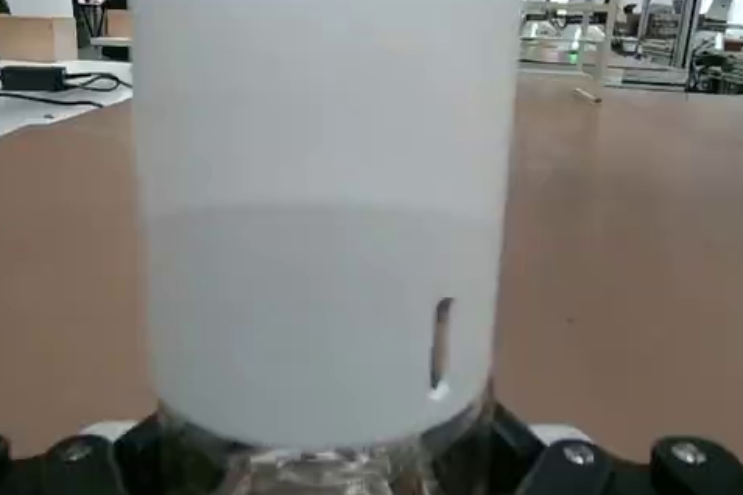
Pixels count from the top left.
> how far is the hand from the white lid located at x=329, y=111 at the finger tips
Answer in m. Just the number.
0.10
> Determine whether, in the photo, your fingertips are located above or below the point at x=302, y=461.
above
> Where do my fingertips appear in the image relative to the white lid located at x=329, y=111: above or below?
below
